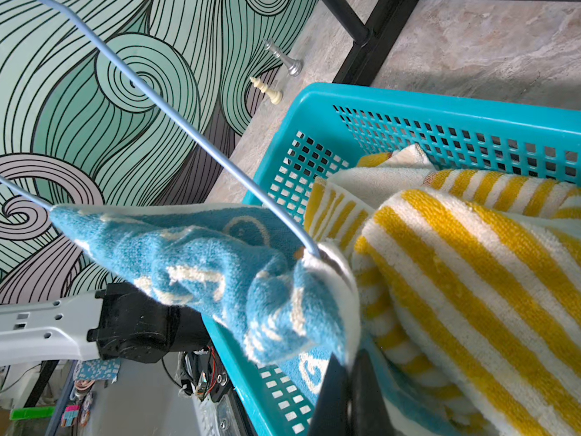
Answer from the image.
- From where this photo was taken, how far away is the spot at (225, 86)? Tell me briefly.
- From where the picture was taken, the spot at (225, 86) is about 65cm away.
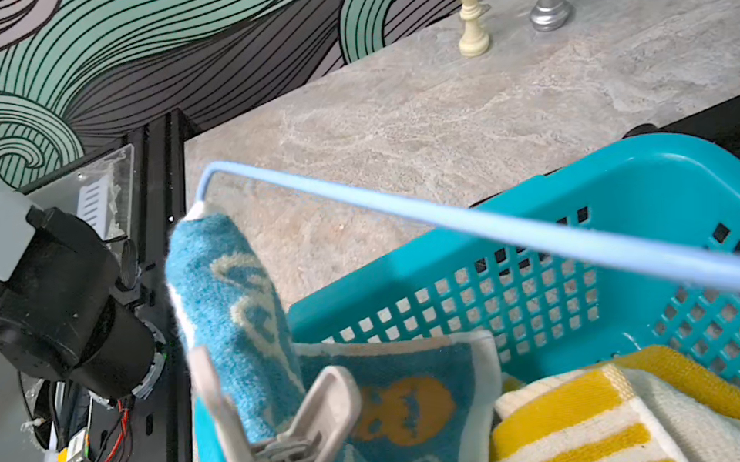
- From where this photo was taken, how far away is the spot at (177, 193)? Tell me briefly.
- From where the picture was taken, the spot at (177, 193) is about 51cm away.
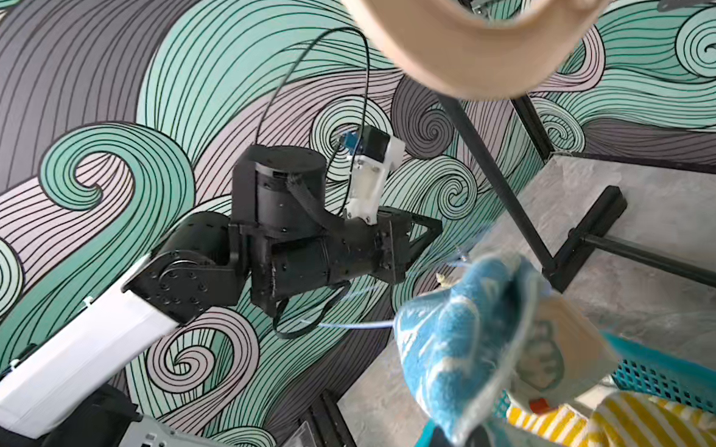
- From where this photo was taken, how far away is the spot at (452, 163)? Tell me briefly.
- From where the picture was taken, the spot at (452, 163) is about 91cm away.
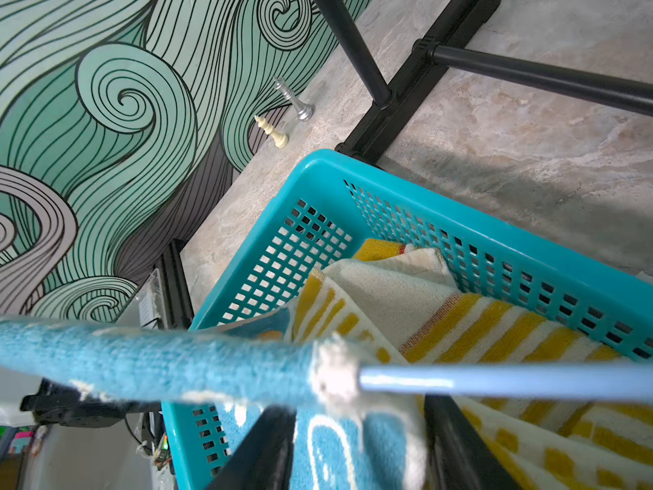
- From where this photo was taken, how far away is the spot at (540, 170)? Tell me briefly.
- From where the picture was taken, the spot at (540, 170) is about 23cm away.
